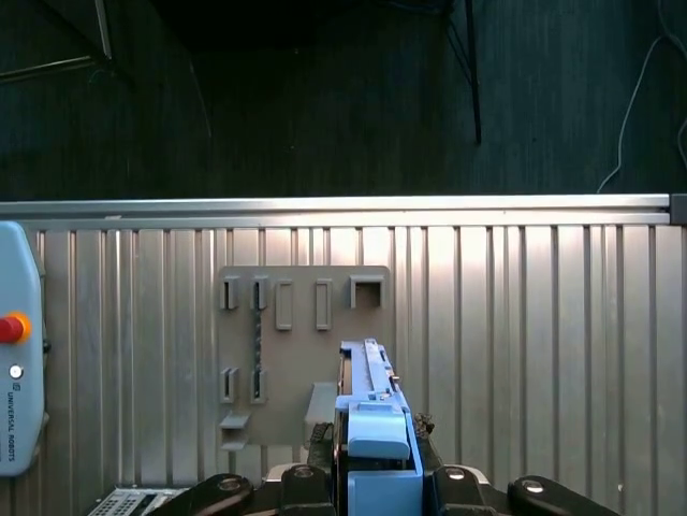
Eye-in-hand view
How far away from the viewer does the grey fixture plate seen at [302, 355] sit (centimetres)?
51.1 cm
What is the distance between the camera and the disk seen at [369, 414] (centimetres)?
13.0 cm
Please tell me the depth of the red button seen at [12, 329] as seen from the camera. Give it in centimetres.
46.7 cm
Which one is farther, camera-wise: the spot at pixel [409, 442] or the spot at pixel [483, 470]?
the spot at pixel [483, 470]
